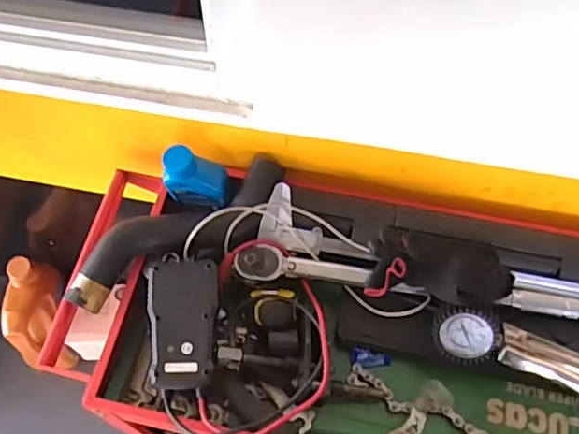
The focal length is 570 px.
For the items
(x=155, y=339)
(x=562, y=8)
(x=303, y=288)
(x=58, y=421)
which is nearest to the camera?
(x=155, y=339)

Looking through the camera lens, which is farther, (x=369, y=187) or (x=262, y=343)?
(x=369, y=187)

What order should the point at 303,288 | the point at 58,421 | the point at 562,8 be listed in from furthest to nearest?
the point at 58,421, the point at 562,8, the point at 303,288

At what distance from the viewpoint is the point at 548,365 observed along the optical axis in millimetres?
656

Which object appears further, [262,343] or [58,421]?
[58,421]

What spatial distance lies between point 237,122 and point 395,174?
0.695 ft

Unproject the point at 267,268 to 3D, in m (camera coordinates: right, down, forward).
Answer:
(-0.028, 0.065, 0.714)

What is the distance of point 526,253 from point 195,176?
0.419m

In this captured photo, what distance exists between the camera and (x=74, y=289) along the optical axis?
66.8 centimetres

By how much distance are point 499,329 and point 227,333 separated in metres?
0.323

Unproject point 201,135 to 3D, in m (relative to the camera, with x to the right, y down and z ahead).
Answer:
(-0.112, -0.104, 0.725)

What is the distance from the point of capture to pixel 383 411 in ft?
2.296

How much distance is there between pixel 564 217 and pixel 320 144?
328mm

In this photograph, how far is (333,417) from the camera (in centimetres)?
69.3

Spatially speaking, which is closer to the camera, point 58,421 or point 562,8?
point 562,8

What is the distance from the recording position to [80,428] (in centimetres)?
146.3

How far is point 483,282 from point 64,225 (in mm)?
934

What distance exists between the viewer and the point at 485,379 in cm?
73.9

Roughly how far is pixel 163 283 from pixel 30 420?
102.3 cm

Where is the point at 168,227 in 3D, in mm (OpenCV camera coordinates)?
(-147, 13, 694)

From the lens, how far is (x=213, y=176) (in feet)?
2.374

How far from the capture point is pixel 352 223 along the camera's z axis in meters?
0.723

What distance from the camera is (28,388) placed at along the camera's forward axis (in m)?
1.447
